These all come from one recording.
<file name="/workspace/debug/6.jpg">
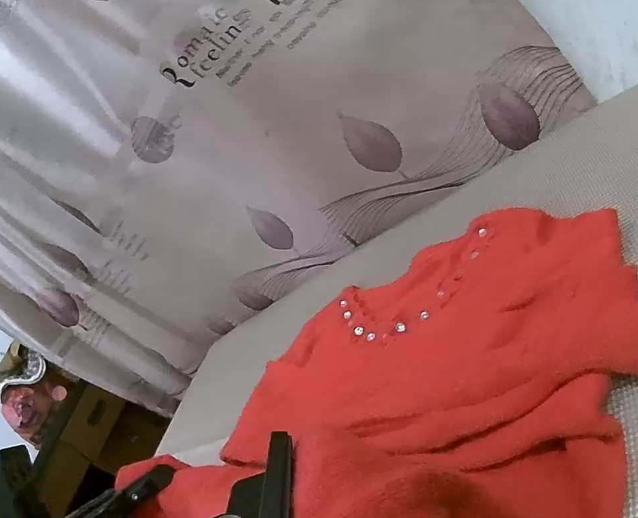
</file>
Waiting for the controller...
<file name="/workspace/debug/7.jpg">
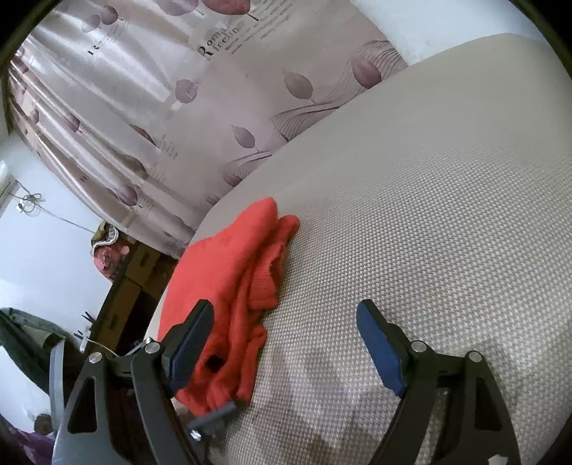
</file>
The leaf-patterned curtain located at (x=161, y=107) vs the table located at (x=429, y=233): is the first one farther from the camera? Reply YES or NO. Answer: YES.
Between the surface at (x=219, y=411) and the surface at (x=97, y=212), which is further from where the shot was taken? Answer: The surface at (x=97, y=212).
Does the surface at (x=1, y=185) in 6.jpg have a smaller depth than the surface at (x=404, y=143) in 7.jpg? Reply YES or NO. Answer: NO.
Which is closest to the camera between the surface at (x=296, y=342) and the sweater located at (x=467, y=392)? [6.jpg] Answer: The sweater located at (x=467, y=392).
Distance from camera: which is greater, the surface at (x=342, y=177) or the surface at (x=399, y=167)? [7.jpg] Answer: The surface at (x=342, y=177).
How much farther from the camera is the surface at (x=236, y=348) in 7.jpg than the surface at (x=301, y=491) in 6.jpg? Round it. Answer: 8 cm.
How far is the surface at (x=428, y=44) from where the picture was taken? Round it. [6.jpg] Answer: 35 cm.
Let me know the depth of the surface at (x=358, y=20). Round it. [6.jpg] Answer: 35 cm.
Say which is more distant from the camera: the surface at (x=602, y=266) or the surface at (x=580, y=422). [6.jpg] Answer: The surface at (x=602, y=266).
